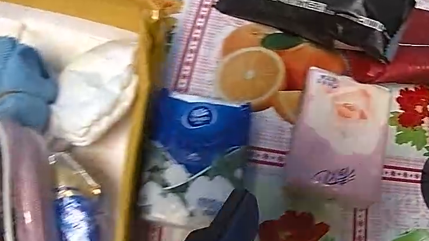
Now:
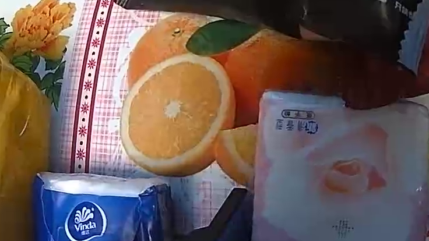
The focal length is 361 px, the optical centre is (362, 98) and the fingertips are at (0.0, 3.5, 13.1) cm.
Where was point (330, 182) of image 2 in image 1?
[341, 112]
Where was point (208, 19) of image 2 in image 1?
[275, 30]
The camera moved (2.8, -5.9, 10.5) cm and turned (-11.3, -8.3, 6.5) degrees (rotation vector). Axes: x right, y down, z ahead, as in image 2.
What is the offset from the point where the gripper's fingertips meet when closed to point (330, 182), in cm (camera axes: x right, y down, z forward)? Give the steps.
In image 1: (341, 112)
Lens distortion: small
Without the rotation = (341, 112) rotated by (11.3, 8.3, -6.5) degrees = (391, 40)
Disparity in y = 40 − 182 = -142 px
Pixels from centre = 40 − 98 = -58 px
Depth = (focal length × move down − pixels from centre × move ahead) / disparity = (361 × (-5.9) − (-58) × 10.5) / (-142) = (-2129.9 − (-609)) / (-142) = -1520.9 / (-142) = 10.7 cm
Right of the camera = (x − centre x) × depth / focal length = (330 − 362) × 10.7 / 361 = -0.9 cm
Down from the camera = (y − centre y) × depth / focal length = (182 − 98) × 10.7 / 361 = 2.5 cm
Offset = (right, down, depth) − fingertips = (-0.9, 2.5, 10.7) − (0.0, 3.5, 13.1) = (-0.9, -1.0, -2.4) cm
Is that point where the fingertips would close? maybe
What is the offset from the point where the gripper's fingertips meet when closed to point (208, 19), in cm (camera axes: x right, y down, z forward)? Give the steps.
In image 1: (275, 30)
Lens distortion: significant, but it mostly cancels in the depth
Without the rotation = (275, 30) rotated by (11.3, 8.3, -6.5) degrees = (314, -37)
Disparity in x = 314 − 208 = 106 px
Pixels from centre = 314 − 362 = -48 px
Depth = (focal length × move right − pixels from centre × move ahead) / disparity = (361 × 2.8 − (-48) × 10.5) / 106 = (1010.8 − (-504)) / 106 = 1514.8 / 106 = 14.3 cm
Right of the camera ≈ -6.6 cm
Down from the camera ≈ -3.4 cm
Offset = (right, down, depth) − fingertips = (-6.6, -3.4, 14.3) − (0.0, 3.5, 13.1) = (-6.6, -6.9, 1.2) cm
Is that point where the fingertips would close? no
